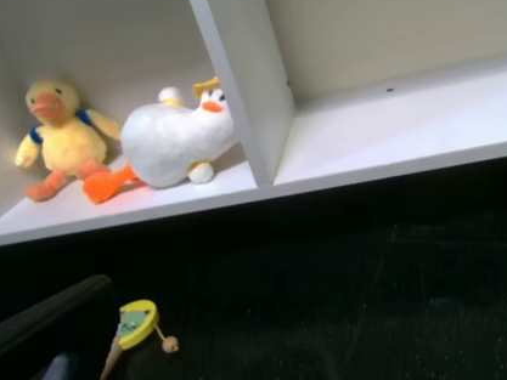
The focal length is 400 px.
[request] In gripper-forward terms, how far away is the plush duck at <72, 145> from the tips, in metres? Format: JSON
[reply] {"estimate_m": 0.313}
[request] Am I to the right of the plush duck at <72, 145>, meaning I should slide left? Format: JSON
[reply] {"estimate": true}
